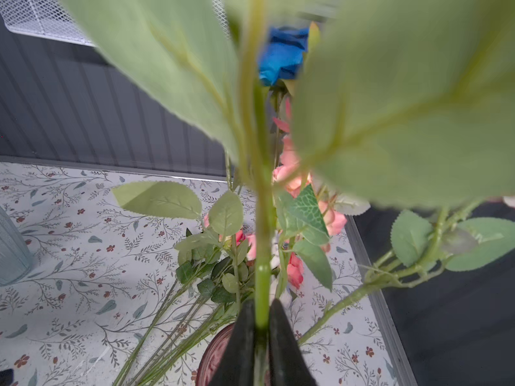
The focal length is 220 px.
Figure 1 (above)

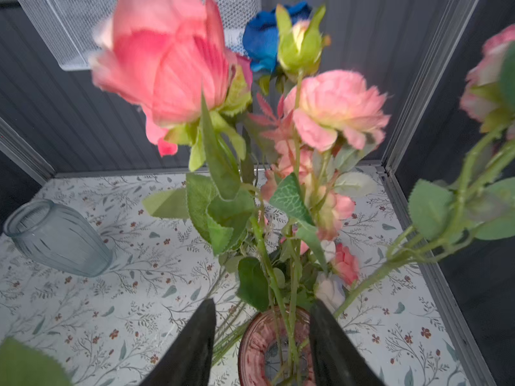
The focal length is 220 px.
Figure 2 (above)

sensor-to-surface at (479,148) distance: 13 centimeters
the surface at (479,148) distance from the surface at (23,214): 65 centimeters
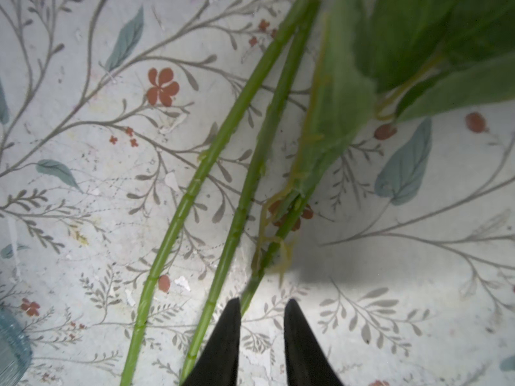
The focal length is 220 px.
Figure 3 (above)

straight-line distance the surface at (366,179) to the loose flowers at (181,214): 9 centimeters
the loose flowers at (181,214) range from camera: 11 centimeters
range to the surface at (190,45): 9 centimeters
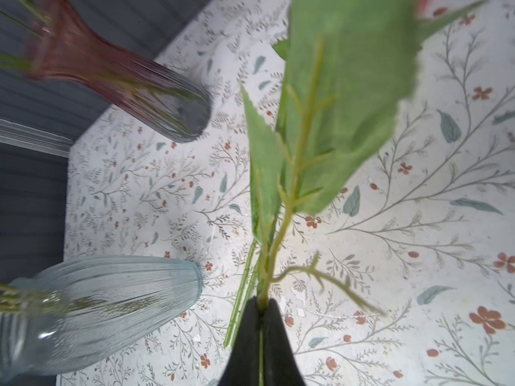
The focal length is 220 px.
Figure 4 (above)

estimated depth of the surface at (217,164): 36 centimeters
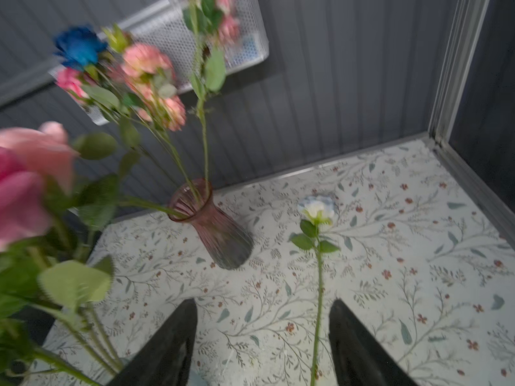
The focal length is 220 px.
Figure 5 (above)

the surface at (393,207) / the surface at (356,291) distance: 20 centimeters
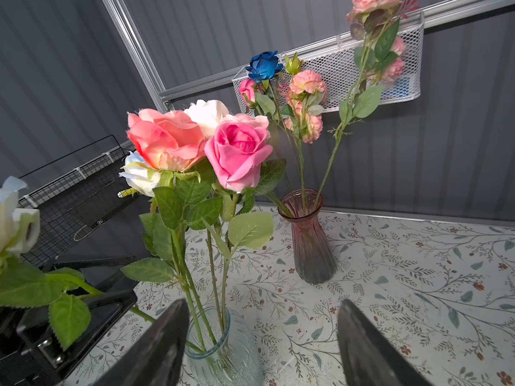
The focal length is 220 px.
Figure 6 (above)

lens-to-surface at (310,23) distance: 49 centimeters
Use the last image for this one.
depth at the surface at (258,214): 21 centimeters
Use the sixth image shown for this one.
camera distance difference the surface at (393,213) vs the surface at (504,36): 27 centimeters
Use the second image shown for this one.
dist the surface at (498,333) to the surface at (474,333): 6 centimeters
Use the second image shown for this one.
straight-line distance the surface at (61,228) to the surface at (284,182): 48 centimeters
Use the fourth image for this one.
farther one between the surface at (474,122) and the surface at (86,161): The surface at (86,161)
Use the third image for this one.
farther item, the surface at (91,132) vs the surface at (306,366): The surface at (91,132)
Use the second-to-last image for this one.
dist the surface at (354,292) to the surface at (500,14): 53 centimeters
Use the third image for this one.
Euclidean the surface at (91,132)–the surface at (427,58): 14 centimeters
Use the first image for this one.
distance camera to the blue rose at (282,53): 18 centimeters
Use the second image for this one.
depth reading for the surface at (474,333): 42 centimeters
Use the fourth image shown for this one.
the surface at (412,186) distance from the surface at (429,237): 5 centimeters
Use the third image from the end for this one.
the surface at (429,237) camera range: 20 centimeters
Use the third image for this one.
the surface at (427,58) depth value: 7 centimeters
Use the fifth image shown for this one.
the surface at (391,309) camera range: 38 centimeters
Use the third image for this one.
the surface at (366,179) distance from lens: 9 centimeters
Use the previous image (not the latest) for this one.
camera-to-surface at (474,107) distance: 47 centimeters
